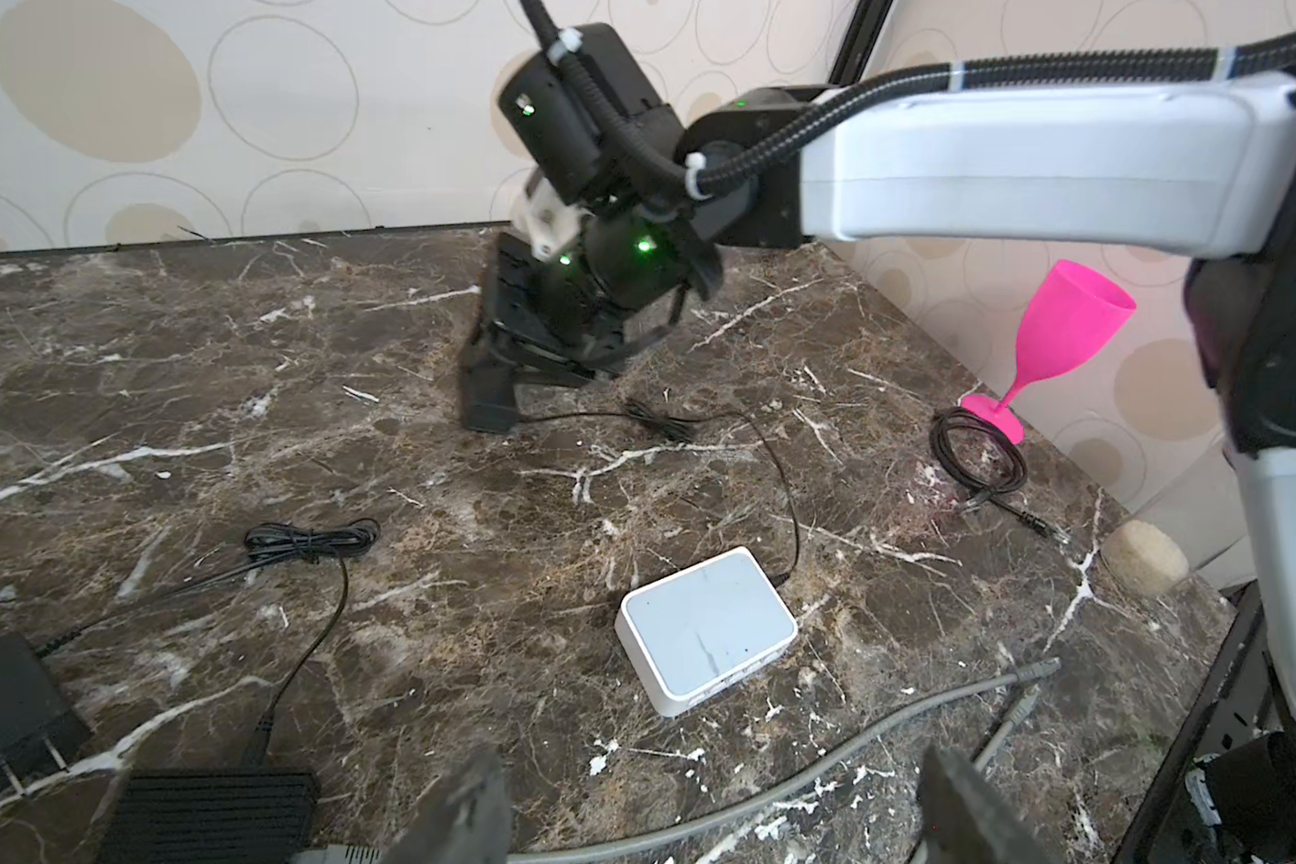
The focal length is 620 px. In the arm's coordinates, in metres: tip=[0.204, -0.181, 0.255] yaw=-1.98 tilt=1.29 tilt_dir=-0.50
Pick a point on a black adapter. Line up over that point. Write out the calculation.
Black adapter: at (7, 732)
Going straight down, the gripper lands: below the picture
Error right in the picture ≈ -0.221 m
Error up in the picture ≈ 0.074 m
Picture right, in the arm's axes = (cos(yaw), sin(yaw)) = (cos(-1.98), sin(-1.98)) = (-0.398, -0.917)
Picture up, in the arm's axes = (-sin(yaw), cos(yaw)) = (0.917, -0.398)
Move = error right · picture right + error up · picture up = -0.221 · (-0.398, -0.917) + 0.074 · (0.917, -0.398) = (0.156, 0.173) m
Target = tip + move = (0.204, -0.181) + (0.156, 0.173) = (0.360, -0.008) m
Distance to move = √(0.156² + 0.173²) = 0.233 m
Lined up before the move (within 0.02 m)? 0.233 ≥ 0.02, so no
